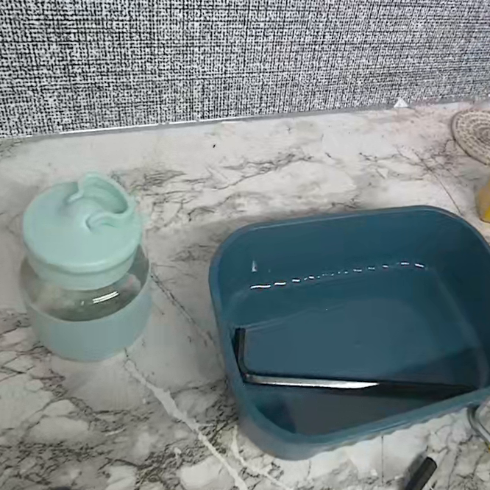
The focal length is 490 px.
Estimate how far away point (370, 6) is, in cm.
56.2
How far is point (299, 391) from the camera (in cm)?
36.8
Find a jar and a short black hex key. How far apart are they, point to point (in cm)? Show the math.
Jar: at (84, 274), depth ≈ 28.5 cm
Short black hex key: at (423, 471), depth ≈ 34.9 cm
Difference in the image plane ≈ 25.0 cm
Depth difference = 34.9 - 28.5 = 6.4 cm
Total distance = √(difference in the image plane² + depth difference²) = √(25.0² + 6.4²) = 25.8 cm
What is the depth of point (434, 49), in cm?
64.5
